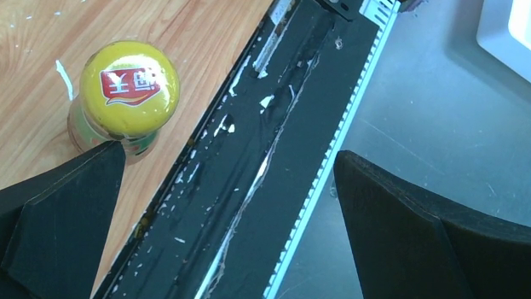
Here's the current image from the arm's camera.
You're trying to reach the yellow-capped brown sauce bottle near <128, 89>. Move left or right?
Left
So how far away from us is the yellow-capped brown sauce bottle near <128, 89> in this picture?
0.119 meters
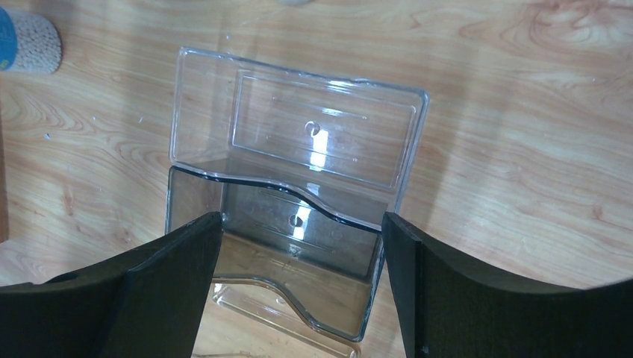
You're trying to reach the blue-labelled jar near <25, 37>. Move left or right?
Left
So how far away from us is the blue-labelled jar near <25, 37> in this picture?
0.299 meters
